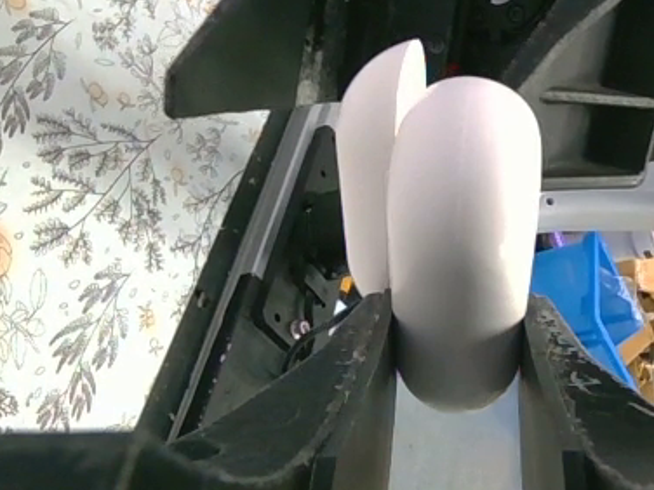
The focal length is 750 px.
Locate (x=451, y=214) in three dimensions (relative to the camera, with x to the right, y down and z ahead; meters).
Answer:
(0.019, -0.005, 0.110)

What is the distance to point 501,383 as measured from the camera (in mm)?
126

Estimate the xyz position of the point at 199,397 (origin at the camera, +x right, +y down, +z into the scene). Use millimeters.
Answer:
(-72, 89, 465)

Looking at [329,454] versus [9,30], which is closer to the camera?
[329,454]

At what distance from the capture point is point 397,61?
13.1 cm

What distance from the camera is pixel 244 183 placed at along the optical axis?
541mm

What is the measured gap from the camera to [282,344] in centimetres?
52.8

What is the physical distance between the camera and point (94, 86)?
17.78 inches

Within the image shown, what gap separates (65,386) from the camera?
1.289 ft

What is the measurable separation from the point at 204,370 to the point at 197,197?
0.11m

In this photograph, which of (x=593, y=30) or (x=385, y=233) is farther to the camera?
(x=593, y=30)

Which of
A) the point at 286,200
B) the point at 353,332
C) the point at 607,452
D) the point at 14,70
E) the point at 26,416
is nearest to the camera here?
the point at 607,452

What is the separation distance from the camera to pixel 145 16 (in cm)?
49.8

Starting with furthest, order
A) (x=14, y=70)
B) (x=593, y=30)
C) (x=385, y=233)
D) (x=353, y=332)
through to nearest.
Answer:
1. (x=14, y=70)
2. (x=593, y=30)
3. (x=385, y=233)
4. (x=353, y=332)

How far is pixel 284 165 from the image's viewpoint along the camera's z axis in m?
0.58

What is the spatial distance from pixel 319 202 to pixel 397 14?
0.33 meters

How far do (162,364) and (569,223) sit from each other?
279 mm

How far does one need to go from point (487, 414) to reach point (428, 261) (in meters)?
0.71

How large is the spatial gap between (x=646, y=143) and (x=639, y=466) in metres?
0.16

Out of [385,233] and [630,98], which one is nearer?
[385,233]

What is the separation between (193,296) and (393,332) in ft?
1.19

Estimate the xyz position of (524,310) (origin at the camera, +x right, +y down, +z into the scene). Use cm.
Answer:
(3.3, 1.1, 12.2)

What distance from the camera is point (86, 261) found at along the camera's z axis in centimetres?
41.9
